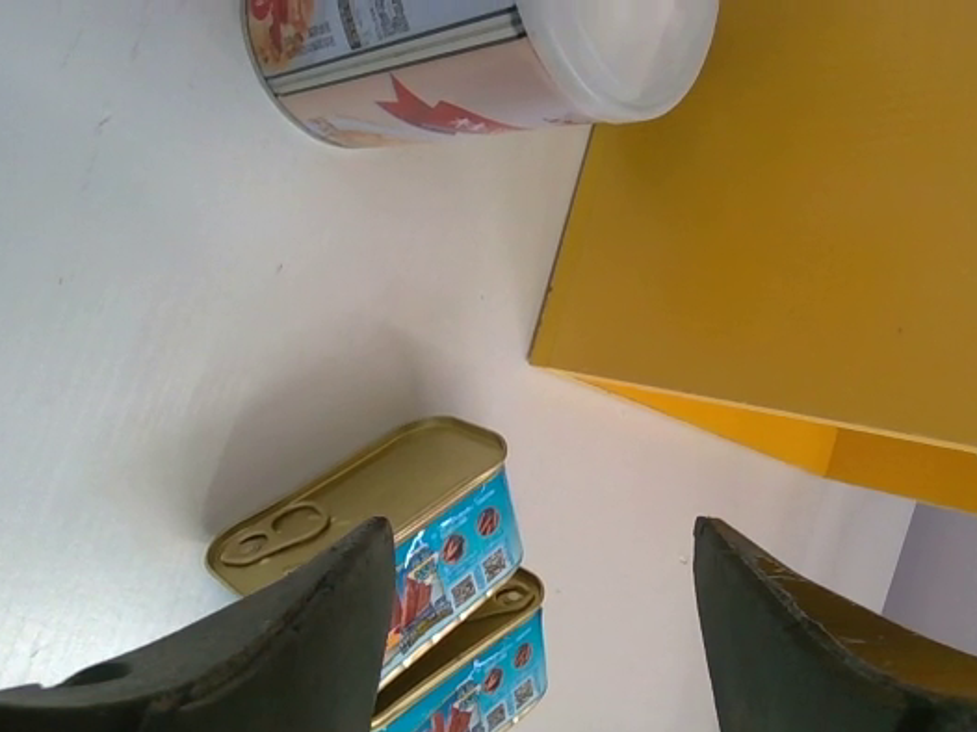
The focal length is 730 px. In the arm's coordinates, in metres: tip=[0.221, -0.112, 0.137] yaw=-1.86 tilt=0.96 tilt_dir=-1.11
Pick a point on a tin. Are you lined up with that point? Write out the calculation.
Tin: at (470, 688)
Where the gripper would land if it went straight down: (259, 429)
Offset right in the image ≈ 0.043 m
Offset up in the image ≈ -0.097 m
Image right, in the arm's axes = (cos(yaw), sin(yaw)) = (cos(-1.86), sin(-1.86)) = (-0.285, -0.958)
Image up, in the arm's axes = (-sin(yaw), cos(yaw)) = (0.958, -0.285)
Move = offset right × image right + offset up × image up = 0.043 × (-0.285, -0.958) + (-0.097) × (0.958, -0.285) = (-0.105, -0.014) m
Target = tip + move = (0.221, -0.112) + (-0.105, -0.014) = (0.116, -0.126) m
Distance to move = √((-0.105)² + (-0.014)²) = 0.106 m
Lined up (within 0.02 m)? 0.106 ≥ 0.02, so no
